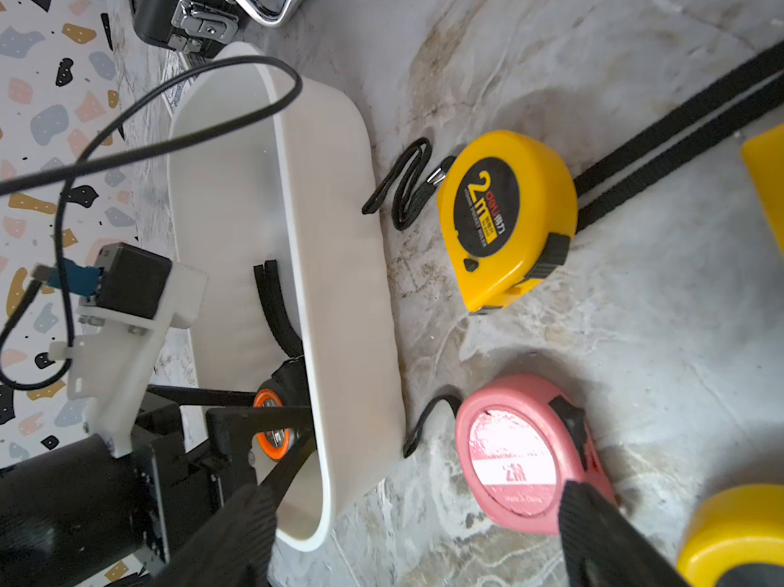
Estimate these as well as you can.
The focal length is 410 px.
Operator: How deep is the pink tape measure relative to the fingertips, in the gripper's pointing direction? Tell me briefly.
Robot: 5.8 centimeters or so.
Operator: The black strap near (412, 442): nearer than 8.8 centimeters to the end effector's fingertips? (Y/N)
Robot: N
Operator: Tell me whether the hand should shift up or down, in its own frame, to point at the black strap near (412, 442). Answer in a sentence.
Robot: Move down.
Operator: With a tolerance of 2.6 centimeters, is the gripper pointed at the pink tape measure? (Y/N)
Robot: N
